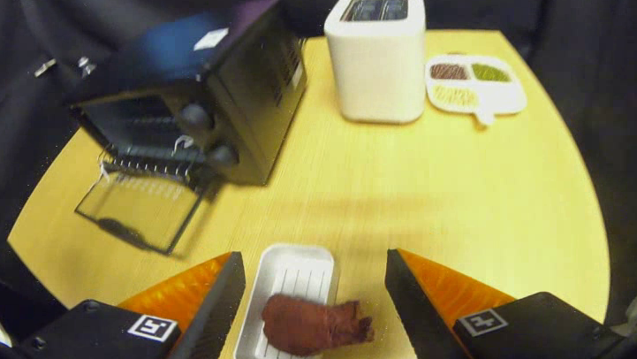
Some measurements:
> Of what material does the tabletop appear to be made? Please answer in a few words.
Light-coloured wood or wood laminate
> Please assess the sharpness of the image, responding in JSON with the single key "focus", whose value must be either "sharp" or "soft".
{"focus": "soft"}
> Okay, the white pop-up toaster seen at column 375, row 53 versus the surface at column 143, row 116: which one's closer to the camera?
The white pop-up toaster seen at column 375, row 53.
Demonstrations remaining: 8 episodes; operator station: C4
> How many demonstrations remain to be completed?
There are 8 episodes remaining.
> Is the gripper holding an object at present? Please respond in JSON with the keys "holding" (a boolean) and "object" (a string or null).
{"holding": false, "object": null}
